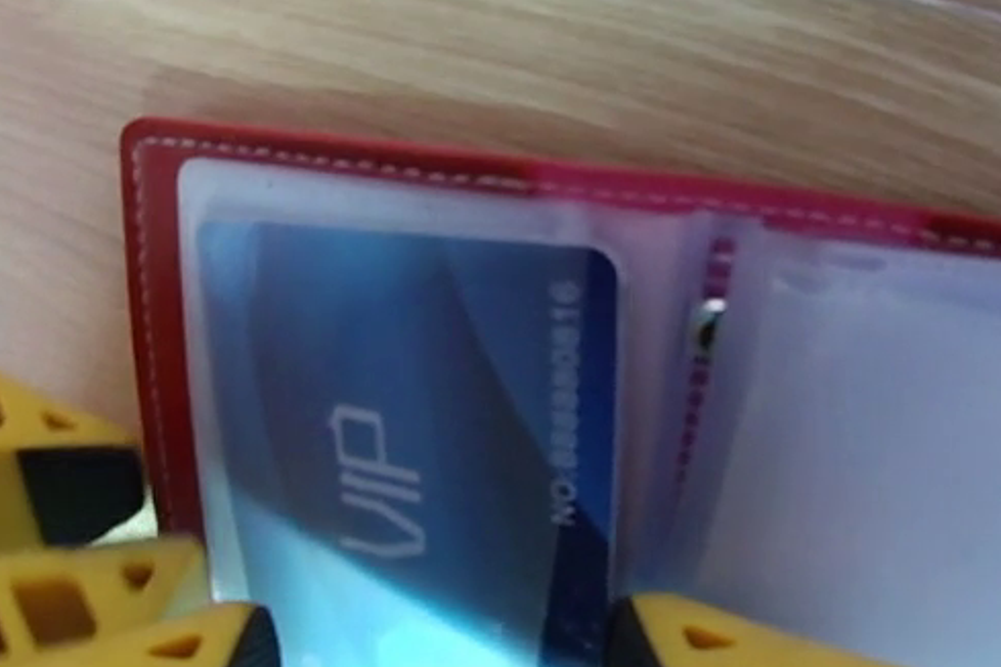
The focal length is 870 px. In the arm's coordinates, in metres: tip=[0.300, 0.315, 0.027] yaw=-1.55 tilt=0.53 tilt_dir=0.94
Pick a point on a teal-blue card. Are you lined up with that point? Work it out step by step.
Teal-blue card: pixel (404, 387)
Where the gripper would land: (476, 604)
Error right in the image ~ -0.008 m
Error up in the image ~ 0.028 m
Image right, in the arm's axes = (cos(yaw), sin(yaw)) = (cos(-1.55), sin(-1.55)) = (0.021, -1.000)
Image up, in the arm's axes = (-sin(yaw), cos(yaw)) = (1.000, 0.021)
Move = error right * image right + error up * image up = -0.008 * (0.021, -1.000) + 0.028 * (1.000, 0.021) = (0.028, 0.009) m
Target = tip + move = (0.300, 0.315) + (0.028, 0.009) = (0.328, 0.324) m
Length of the move = sqrt(0.028**2 + 0.009**2) = 0.029 m
Lined up (within 0.02 m)? 0.029 >= 0.02, so no
